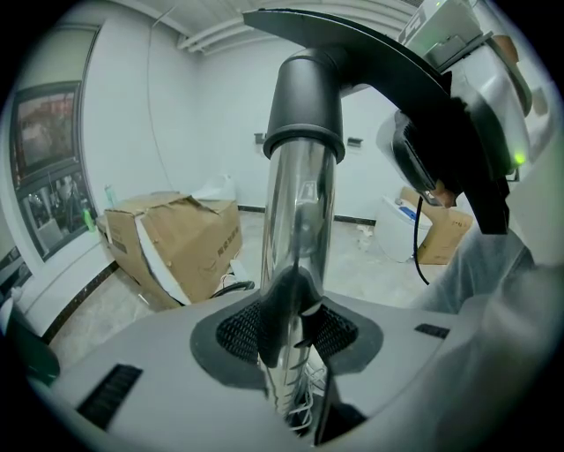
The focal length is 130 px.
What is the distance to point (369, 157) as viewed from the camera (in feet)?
4.563

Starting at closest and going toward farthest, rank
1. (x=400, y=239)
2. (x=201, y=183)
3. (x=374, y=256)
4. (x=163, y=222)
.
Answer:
1. (x=163, y=222)
2. (x=400, y=239)
3. (x=374, y=256)
4. (x=201, y=183)

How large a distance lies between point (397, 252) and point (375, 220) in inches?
30.91

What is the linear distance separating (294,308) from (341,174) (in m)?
1.774

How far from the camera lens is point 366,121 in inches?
47.01

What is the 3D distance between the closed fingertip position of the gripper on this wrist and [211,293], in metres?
0.916

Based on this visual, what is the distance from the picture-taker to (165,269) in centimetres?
44.3

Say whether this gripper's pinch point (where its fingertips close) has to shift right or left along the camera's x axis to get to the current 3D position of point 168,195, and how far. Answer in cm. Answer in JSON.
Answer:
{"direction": "left", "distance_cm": 59.8}

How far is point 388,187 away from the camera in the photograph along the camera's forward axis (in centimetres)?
150.5

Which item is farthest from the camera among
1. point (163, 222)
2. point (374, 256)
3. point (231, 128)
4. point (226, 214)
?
point (231, 128)

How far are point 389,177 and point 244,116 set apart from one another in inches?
79.56

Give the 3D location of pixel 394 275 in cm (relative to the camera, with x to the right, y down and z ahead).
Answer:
(98.6, 47.5, 95.4)

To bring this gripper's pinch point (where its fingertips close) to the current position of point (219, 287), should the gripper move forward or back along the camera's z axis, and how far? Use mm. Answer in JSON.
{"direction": "forward", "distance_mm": 716}

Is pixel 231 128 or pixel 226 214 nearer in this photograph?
pixel 226 214

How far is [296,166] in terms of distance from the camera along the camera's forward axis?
7.5 centimetres

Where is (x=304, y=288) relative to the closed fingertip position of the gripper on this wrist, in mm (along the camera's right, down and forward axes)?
(4, -15, -36)

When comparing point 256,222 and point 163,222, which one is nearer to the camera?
point 163,222

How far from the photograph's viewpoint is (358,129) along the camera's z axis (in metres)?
1.262

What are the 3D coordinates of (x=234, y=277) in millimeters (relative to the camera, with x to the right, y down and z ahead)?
(-362, 393, 889)

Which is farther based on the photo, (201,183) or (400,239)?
(201,183)

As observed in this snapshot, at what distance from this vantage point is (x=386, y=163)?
4.509ft

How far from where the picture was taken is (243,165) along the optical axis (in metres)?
1.676

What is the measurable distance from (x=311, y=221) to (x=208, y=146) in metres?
2.151

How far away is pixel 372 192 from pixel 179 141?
2611 mm

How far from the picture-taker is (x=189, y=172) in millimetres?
1585

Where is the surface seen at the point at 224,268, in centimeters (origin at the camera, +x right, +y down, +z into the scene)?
(-45.2, 34.0, 91.4)

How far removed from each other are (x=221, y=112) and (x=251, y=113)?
0.429 meters
